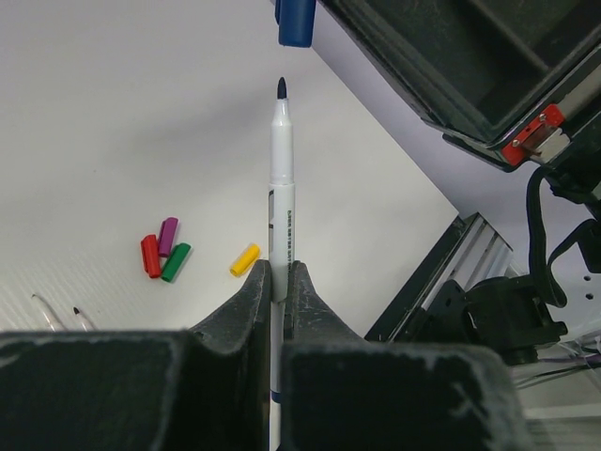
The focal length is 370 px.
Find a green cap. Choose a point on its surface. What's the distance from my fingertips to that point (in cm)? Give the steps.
Where the fingertips would meet: at (302, 274), depth ≈ 14.9 cm
Green cap: at (172, 267), depth ≈ 35.1 cm
Ahead = object depth − fingertip depth = 35.1 − 14.9 = 20.2 cm
Right of the fingertips ≈ -12.3 cm
Down from the fingertips ≈ 1.9 cm
Distance = √(ahead² + right² + down²) = √(20.2² + (-12.3)² + 1.9²) = 23.7 cm
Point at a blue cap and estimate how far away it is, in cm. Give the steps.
Location: (295, 14)
Edges: (278, 23), (313, 23)
Size in the image = 313 − 278 = 35 px
Real size ≈ 1.1 cm
Depth = focal length × real size / size in the image = 370 × 1.1 / 35 = 11.6 cm
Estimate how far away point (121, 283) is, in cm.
33.0
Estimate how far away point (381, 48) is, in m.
0.112
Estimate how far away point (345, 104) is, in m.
0.634
